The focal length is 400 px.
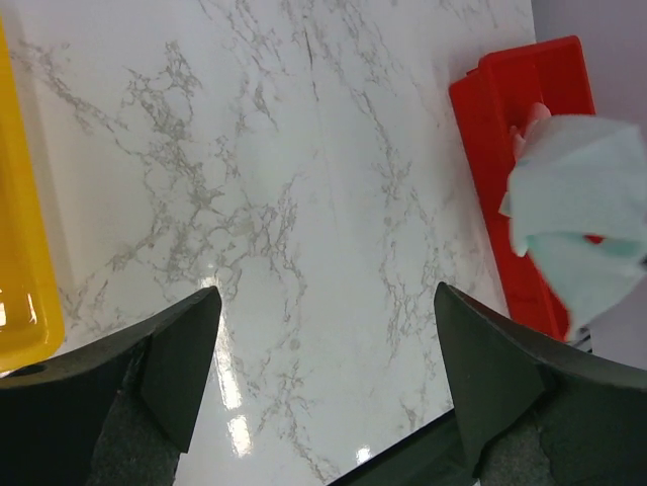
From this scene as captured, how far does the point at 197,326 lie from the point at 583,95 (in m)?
0.791

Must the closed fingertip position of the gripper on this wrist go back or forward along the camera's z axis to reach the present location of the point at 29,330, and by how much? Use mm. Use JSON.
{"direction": "forward", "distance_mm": 137}

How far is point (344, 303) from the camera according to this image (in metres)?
0.466

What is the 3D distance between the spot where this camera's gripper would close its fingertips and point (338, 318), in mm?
318

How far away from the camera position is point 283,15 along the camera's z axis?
43.3 centimetres

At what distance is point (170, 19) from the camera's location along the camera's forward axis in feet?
1.199

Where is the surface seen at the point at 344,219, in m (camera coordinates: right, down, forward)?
(0.018, -0.030, 0.470)

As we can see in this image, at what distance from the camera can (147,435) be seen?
9.0 cm

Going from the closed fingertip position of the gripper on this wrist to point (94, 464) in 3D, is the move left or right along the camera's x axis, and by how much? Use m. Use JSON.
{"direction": "left", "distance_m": 0.042}

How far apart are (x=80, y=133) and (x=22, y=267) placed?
0.115 metres

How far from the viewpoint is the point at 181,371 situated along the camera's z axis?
0.356 feet

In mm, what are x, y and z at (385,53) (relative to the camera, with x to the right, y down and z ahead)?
(74, -251, 516)

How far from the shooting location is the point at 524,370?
0.264 feet

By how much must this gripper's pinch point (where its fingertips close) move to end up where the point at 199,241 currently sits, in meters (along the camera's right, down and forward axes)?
(-0.121, -0.022, 0.225)

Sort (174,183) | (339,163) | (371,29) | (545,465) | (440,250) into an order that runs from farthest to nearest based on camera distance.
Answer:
(440,250) > (371,29) > (339,163) > (174,183) > (545,465)

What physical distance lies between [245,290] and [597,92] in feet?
2.429

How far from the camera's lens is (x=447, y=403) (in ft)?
1.839

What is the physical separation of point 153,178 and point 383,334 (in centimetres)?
31.8

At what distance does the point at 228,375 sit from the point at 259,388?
3.7 cm

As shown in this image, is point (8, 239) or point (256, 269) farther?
point (256, 269)

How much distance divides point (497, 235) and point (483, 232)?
0.021m

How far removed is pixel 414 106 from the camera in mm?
544

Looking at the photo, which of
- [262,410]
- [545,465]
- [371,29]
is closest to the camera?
[545,465]

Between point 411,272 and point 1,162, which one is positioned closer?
point 1,162

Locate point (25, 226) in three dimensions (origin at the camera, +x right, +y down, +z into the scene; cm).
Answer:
(-20.1, -1.2, 26.0)

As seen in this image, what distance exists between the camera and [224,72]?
1.291 feet

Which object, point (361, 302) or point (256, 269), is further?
point (361, 302)
